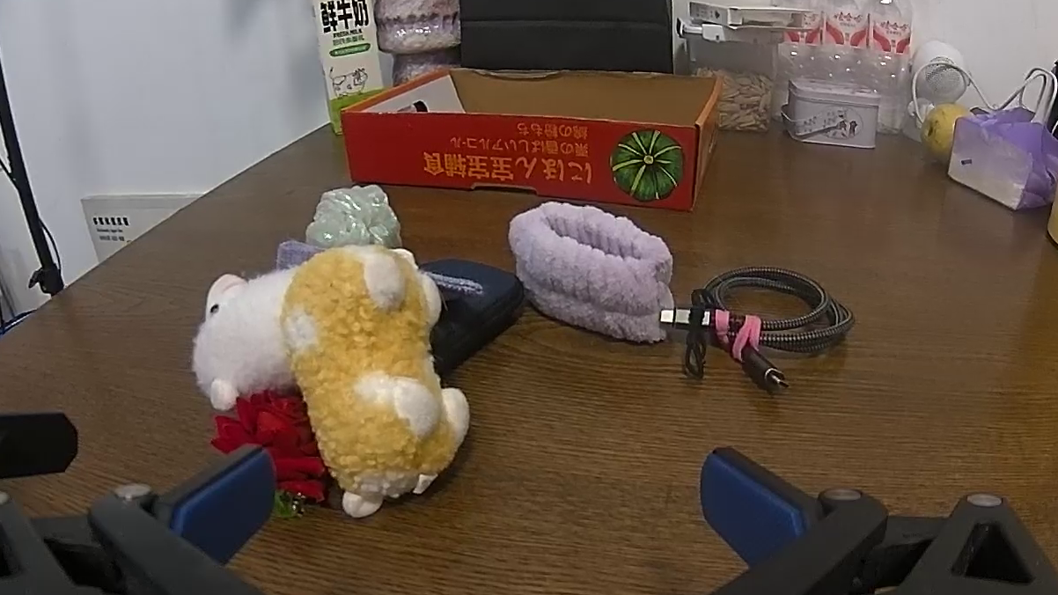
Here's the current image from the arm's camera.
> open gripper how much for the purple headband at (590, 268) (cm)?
6.5 centimetres
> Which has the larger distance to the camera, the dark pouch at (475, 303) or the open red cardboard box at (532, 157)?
the open red cardboard box
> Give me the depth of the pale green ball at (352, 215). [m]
0.424 metres
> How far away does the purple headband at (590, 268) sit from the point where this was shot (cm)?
32.7 centimetres
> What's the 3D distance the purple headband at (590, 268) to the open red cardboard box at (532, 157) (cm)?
22.7 centimetres
